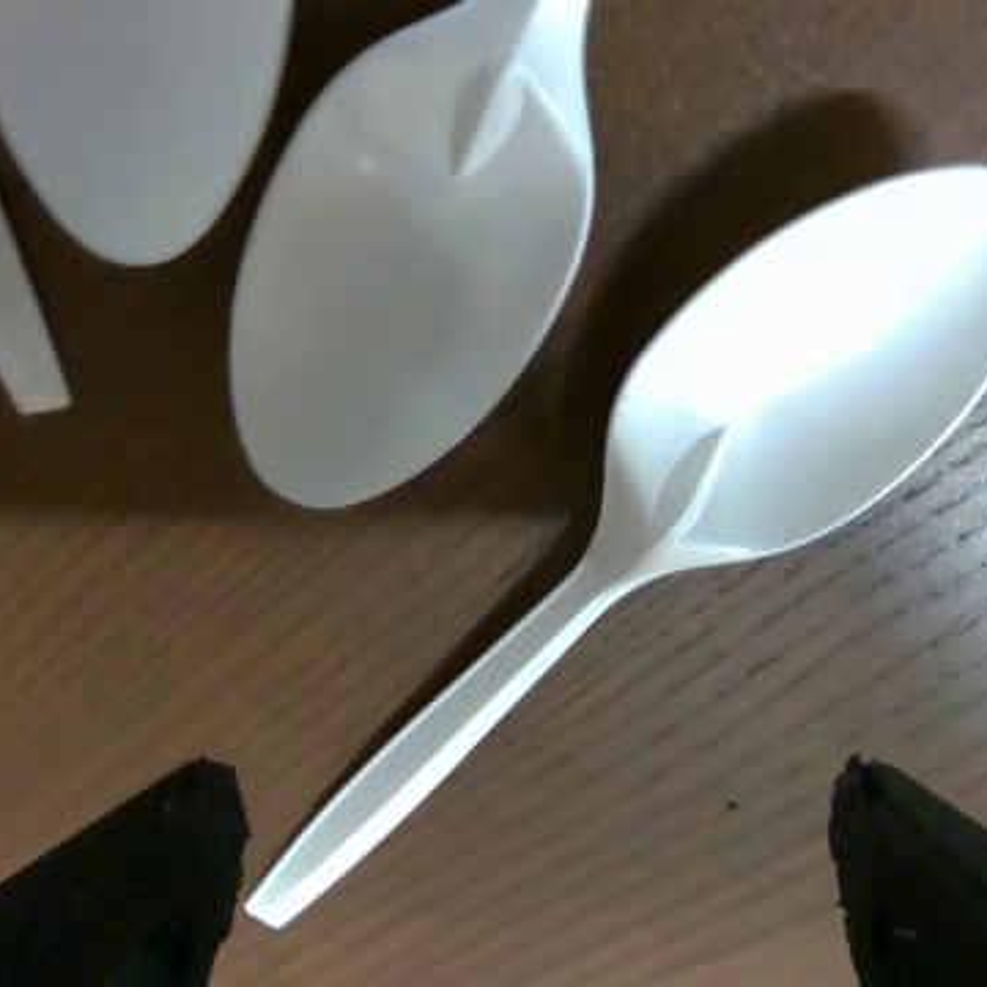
I need to move sideways to line up with the spoon at (815, 368), and the move is 0.037 meters right.
The along-axis distance from the fingertips to the spoon at (815, 368) works out to 0.037 meters.
